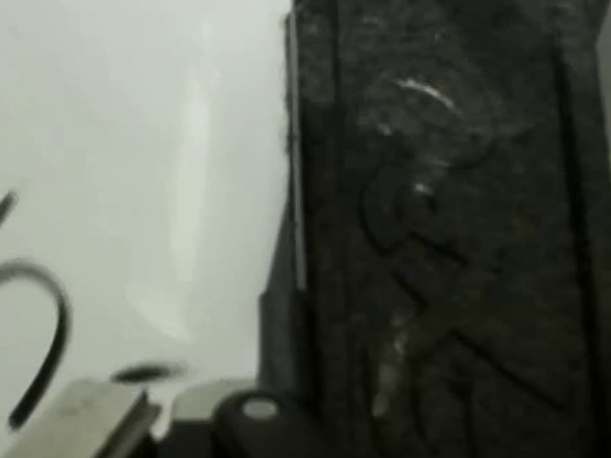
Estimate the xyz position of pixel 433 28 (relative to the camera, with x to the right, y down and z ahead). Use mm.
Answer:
(20, -32, 164)

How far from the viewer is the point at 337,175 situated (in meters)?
0.156

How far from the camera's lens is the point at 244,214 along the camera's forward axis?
207 millimetres

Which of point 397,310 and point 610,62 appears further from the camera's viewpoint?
point 610,62

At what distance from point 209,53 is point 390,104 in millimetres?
70

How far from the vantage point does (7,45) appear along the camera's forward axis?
22.4 centimetres

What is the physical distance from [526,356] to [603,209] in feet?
0.085

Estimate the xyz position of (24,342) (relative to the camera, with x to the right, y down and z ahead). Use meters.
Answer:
(-0.056, 0.023, 0.204)

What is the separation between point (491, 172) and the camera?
6.18 inches

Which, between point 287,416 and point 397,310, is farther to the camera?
point 397,310

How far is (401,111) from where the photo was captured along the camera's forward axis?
0.159 metres

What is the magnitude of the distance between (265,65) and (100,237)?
0.050 meters

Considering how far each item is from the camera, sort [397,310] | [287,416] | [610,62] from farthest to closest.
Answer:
[610,62] → [397,310] → [287,416]

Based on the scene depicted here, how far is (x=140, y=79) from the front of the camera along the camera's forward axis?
0.219m

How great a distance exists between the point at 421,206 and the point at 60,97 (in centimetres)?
9.8

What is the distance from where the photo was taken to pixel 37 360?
0.202 meters

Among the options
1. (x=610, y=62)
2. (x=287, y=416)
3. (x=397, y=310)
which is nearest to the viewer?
(x=287, y=416)

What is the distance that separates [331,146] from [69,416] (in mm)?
61

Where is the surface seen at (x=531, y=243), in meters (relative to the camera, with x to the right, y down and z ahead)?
(0.034, 0.002, 0.154)

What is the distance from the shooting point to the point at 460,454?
0.145 m

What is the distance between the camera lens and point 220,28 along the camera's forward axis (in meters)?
0.221

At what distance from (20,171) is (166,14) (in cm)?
4.6
